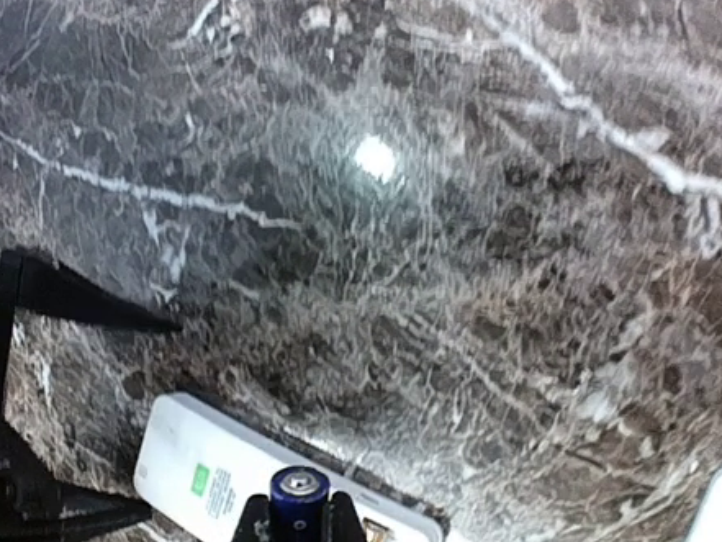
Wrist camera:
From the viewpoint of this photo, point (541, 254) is 19.5 centimeters away.
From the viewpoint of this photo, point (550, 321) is 19.2 centimeters away.
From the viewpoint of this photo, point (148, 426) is 23.6 centimeters away.
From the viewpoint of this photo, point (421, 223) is 21.4 centimeters away.
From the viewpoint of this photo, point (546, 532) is 18.3 centimeters away.
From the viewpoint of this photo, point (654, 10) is 18.2 centimeters away.
